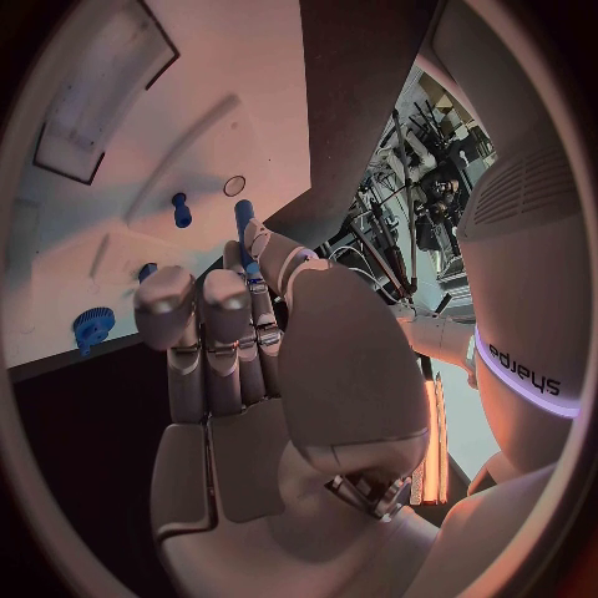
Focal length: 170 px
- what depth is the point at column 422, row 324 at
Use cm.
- Roughly 40.6 centimetres from the viewpoint.
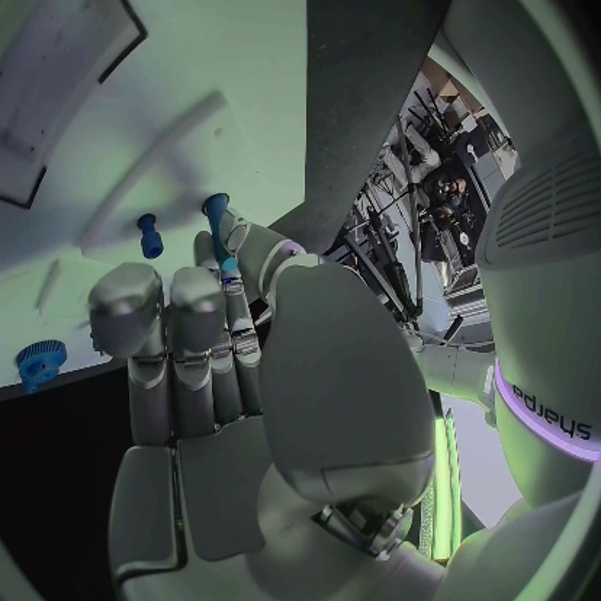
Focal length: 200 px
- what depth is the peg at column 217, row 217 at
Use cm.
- Roughly 11.5 centimetres from the viewpoint.
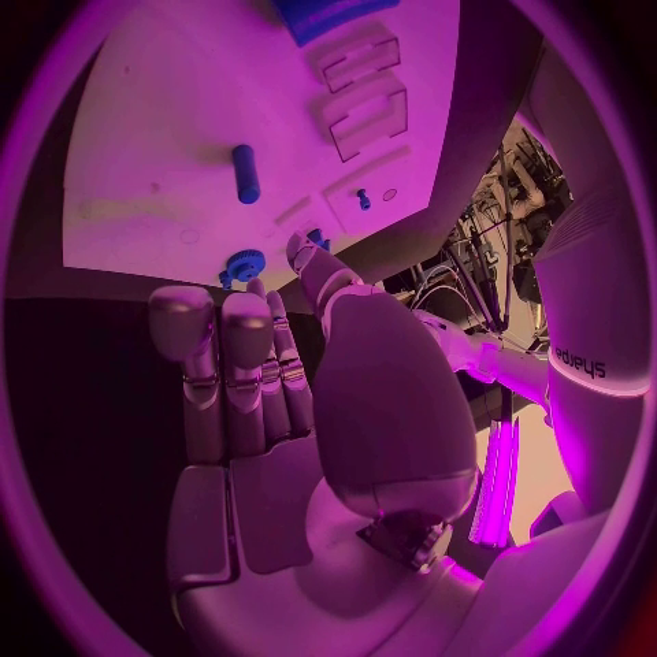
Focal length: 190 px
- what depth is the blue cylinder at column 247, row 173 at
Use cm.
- Roughly 10.3 centimetres from the viewpoint.
